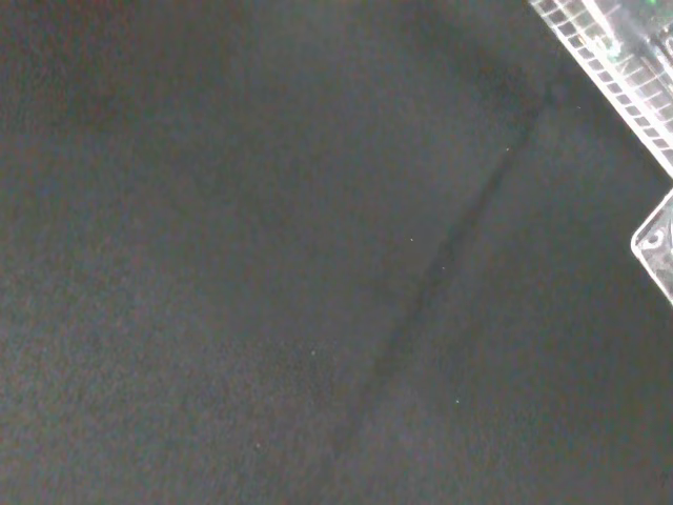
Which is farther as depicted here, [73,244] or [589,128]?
[589,128]

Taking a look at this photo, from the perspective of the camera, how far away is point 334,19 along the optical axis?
27.1 cm

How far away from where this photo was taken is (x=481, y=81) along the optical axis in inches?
11.43

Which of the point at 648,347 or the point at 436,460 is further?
the point at 648,347

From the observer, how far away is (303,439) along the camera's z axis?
0.897 ft

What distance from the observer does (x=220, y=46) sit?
25.9cm

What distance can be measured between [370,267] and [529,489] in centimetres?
13.1

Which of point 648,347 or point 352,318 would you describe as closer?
point 352,318

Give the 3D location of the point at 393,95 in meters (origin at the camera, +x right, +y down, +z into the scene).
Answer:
(0.024, -0.069, 0.280)

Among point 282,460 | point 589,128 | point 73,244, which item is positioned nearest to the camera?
point 73,244

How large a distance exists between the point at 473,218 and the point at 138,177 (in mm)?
146

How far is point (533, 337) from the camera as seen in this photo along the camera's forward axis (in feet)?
0.99

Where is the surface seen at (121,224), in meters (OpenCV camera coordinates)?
(-0.085, -0.011, 0.251)

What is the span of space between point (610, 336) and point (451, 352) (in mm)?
83

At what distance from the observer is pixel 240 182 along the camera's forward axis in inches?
10.36

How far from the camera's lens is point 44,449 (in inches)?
9.70

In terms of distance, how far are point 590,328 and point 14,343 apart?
25.1 cm

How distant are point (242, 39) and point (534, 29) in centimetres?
13.4

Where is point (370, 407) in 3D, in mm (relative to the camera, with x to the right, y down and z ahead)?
(14, 68, 281)

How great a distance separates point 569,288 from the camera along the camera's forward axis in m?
0.31

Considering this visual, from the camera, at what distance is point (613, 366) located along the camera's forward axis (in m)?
0.31

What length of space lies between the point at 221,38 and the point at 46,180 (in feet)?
0.29

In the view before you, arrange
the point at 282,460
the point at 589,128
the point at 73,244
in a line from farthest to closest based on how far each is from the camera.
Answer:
the point at 589,128, the point at 282,460, the point at 73,244
